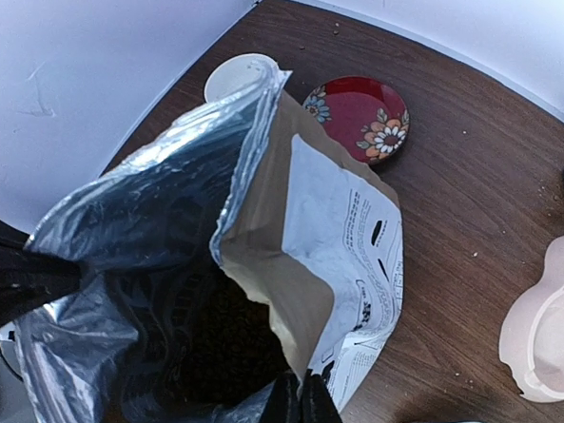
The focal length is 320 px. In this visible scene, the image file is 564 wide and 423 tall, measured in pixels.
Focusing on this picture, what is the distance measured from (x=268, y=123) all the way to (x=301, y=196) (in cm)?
3.5

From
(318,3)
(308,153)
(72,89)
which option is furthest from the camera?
(318,3)

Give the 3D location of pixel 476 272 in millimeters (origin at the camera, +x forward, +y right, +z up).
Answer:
(348, 242, -76)

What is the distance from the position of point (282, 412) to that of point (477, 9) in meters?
0.559

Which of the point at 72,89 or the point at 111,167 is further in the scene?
the point at 111,167

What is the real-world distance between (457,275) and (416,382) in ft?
0.465

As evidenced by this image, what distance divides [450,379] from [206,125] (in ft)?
1.269

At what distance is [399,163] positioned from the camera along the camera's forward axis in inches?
16.44

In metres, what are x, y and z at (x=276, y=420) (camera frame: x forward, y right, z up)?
(0.064, -0.002, -0.049)

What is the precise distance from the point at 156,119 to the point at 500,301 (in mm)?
621

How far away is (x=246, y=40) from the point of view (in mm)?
568

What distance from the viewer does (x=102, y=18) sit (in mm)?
426

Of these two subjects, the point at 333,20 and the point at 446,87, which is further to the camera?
the point at 333,20

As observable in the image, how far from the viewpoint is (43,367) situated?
10.1 centimetres

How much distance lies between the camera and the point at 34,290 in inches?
3.97

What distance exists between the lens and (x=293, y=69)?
1.684 ft

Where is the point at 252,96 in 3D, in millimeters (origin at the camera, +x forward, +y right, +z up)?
(99, -10, 37)

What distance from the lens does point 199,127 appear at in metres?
0.100

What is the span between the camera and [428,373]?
32.4 cm

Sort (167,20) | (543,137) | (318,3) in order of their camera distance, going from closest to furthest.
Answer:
(543,137) < (167,20) < (318,3)

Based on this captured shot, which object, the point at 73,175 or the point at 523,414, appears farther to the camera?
the point at 73,175

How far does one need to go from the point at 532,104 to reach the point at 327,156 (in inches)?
19.01

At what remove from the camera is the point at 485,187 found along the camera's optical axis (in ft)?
1.237
